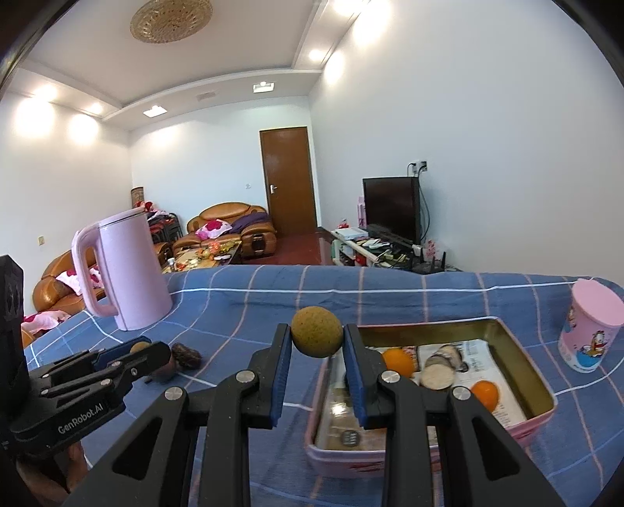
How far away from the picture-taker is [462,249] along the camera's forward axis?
3.984 ft

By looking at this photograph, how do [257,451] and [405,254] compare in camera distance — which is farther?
[405,254]

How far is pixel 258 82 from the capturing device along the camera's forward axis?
2895mm

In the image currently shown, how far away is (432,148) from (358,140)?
1.213 m

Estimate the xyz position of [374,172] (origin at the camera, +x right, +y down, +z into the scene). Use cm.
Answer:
(57.5, -92.3, 212.5)

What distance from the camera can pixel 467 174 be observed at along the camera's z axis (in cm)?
105.1

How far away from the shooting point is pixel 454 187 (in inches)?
46.63

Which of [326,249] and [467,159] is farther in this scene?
[326,249]

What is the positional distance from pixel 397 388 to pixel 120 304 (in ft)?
1.532

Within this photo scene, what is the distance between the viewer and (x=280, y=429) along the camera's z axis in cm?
17.8

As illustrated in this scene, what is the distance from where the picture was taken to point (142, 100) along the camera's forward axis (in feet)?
7.443

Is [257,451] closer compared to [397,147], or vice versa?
[257,451]

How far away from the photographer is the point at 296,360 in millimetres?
271

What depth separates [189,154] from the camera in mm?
3598

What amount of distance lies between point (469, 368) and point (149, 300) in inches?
20.10

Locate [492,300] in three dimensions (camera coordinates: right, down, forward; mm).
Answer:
(239, 43, 255)

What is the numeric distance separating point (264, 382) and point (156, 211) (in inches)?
173.86

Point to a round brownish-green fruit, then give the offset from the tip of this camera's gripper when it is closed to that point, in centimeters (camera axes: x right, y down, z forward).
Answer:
(316,332), offset (0.0, -0.7, -1.9)
